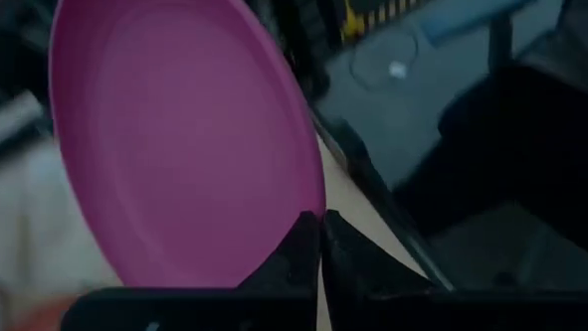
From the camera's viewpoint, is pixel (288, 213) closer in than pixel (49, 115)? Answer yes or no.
yes

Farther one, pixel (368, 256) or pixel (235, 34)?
pixel (235, 34)

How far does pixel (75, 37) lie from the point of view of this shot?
16.3 centimetres

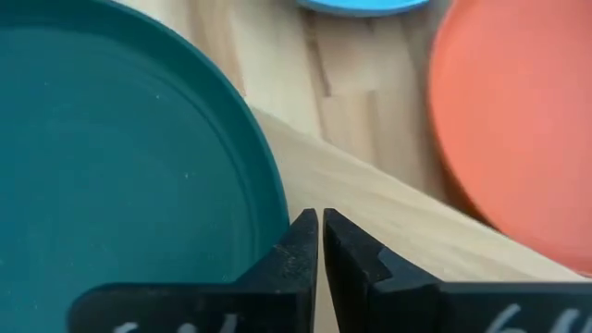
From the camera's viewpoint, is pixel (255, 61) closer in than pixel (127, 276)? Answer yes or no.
no

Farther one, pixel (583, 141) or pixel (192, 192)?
pixel (583, 141)

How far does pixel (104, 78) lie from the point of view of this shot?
13.2 centimetres

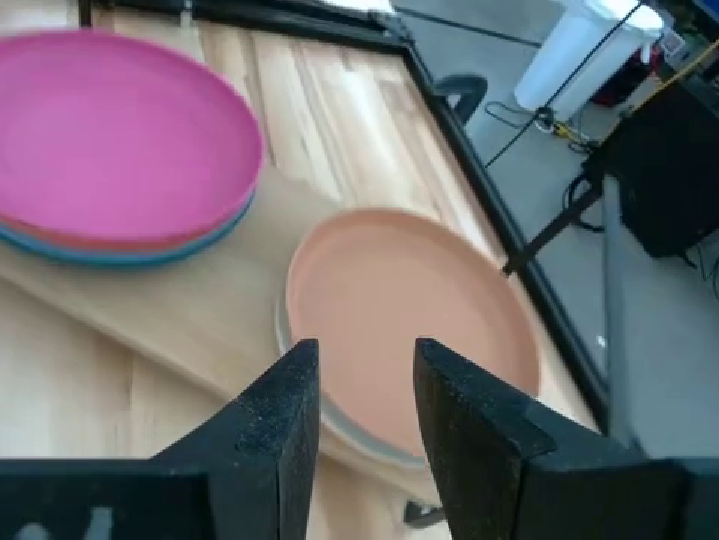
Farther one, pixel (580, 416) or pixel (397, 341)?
pixel (580, 416)

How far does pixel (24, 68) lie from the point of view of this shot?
30.9 centimetres

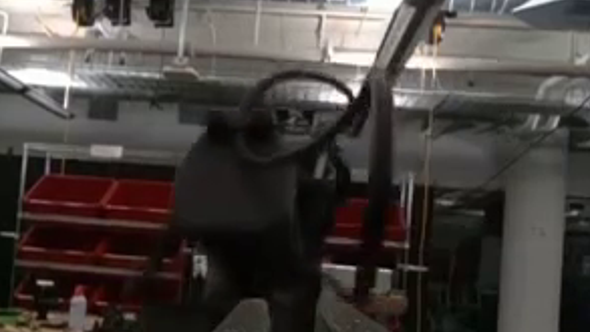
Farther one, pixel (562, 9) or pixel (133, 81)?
pixel (133, 81)

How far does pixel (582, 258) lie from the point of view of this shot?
498.2 centimetres

